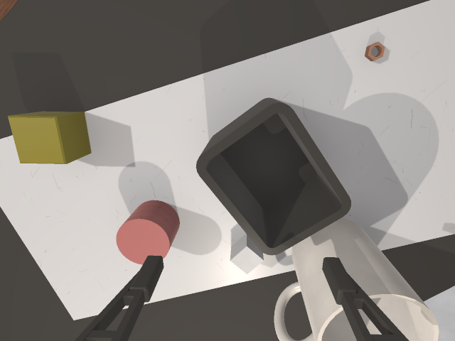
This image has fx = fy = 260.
### Compared with the jaws, is the cube @ (50,136) on the left or the right?
left

### Compared with the jaws, is the mug on the left or the right?
right

### Compared with the jaws, is the nut on the left or the right?
right

### Compared with the jaws, is the cylinder on the left or the right?
left

